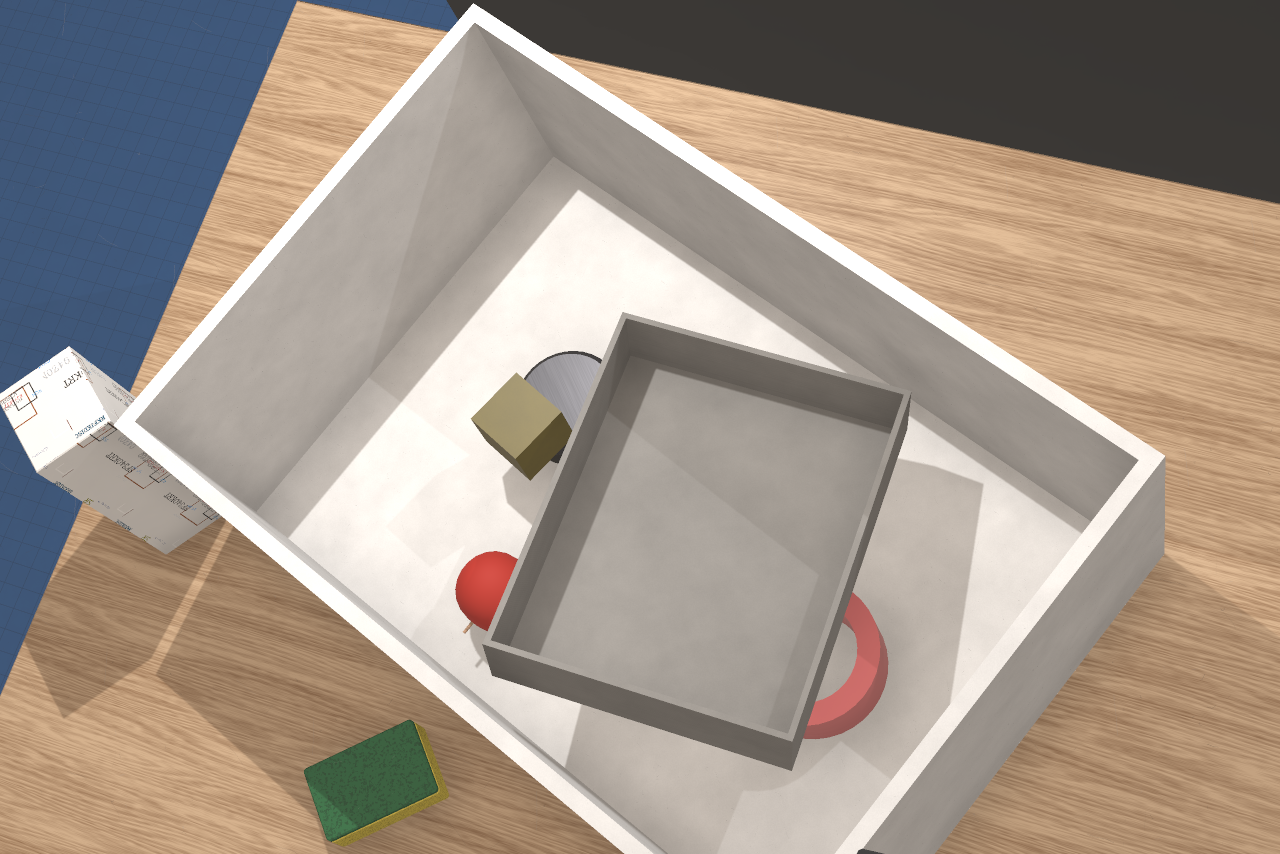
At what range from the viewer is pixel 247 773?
1.605 meters

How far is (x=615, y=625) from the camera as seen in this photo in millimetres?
1466

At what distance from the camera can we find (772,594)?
1470 mm

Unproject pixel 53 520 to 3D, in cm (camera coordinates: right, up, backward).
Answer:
(-74.0, -11.8, -264.3)

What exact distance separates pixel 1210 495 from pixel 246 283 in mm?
708

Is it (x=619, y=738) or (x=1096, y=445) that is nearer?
(x=1096, y=445)

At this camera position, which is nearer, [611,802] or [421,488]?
[611,802]

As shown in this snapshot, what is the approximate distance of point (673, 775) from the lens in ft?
5.004

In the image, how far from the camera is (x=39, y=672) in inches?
65.92

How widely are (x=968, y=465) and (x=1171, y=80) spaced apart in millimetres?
448

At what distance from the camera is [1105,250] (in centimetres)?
158.7

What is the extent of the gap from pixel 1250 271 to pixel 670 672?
20.85 inches

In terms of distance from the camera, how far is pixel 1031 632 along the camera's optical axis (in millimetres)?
1287

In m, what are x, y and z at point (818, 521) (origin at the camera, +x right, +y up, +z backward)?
(0.128, -0.068, -1.496)

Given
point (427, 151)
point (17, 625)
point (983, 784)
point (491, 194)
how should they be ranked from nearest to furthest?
point (983, 784) → point (427, 151) → point (491, 194) → point (17, 625)

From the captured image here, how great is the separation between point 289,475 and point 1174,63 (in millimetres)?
809

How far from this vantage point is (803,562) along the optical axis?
1481mm
